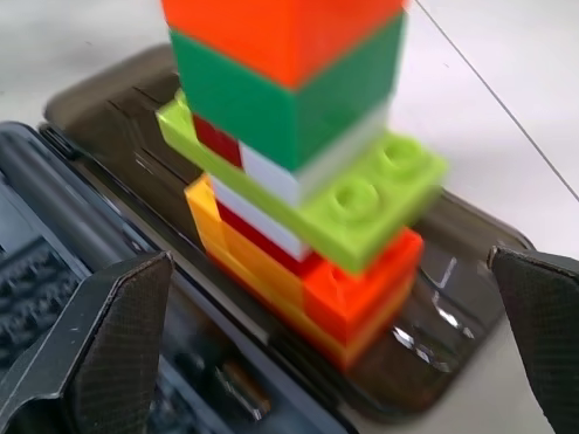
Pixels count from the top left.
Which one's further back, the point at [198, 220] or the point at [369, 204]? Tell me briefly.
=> The point at [198, 220], by depth.
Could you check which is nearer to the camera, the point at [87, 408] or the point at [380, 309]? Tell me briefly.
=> the point at [87, 408]
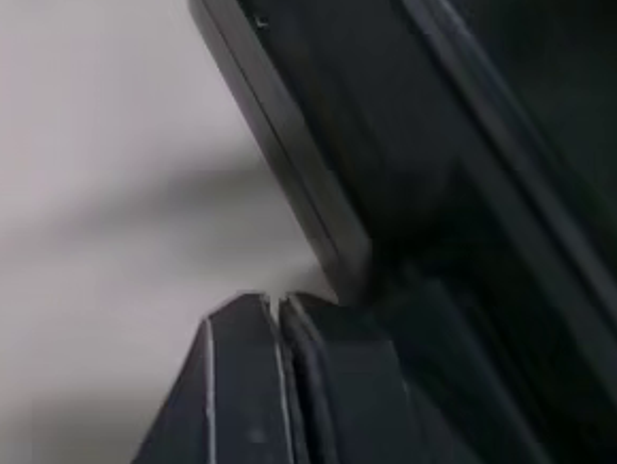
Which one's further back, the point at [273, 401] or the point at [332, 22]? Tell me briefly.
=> The point at [332, 22], by depth.
